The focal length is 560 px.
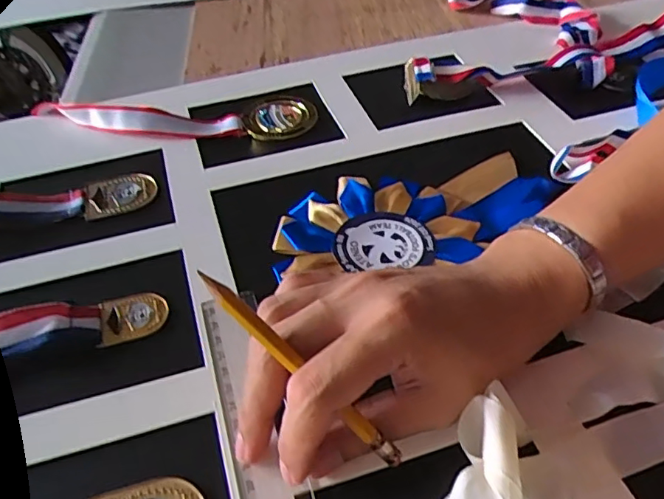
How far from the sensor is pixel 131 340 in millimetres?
295

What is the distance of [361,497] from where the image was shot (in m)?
0.235

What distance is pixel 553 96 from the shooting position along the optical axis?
45.3 cm

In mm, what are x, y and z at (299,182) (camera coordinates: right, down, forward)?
(-23, -47, 394)

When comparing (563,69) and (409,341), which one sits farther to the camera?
(563,69)

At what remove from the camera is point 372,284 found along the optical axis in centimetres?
23.3

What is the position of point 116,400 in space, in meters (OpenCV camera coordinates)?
(-0.103, 0.072, 0.268)

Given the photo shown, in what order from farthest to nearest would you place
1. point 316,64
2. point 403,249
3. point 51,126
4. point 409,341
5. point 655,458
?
1. point 316,64
2. point 51,126
3. point 403,249
4. point 655,458
5. point 409,341

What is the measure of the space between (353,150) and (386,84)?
13.1 centimetres

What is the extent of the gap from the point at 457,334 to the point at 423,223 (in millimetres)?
130

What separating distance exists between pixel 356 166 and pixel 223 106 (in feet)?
0.454

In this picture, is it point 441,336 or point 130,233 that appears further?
point 130,233

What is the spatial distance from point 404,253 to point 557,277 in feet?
0.317

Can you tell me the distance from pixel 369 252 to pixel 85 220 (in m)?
0.186

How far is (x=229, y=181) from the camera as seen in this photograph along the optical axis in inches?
15.10

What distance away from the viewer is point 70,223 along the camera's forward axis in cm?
36.1

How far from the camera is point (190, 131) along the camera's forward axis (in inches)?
16.65

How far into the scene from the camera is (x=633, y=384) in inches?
9.70

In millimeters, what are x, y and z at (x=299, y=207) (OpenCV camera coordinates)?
(-21, -27, 360)

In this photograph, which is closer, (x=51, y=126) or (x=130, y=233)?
(x=130, y=233)

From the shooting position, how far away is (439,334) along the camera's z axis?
0.219 metres

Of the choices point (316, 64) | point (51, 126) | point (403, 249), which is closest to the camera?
point (403, 249)

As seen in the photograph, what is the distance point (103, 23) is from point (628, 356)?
645mm
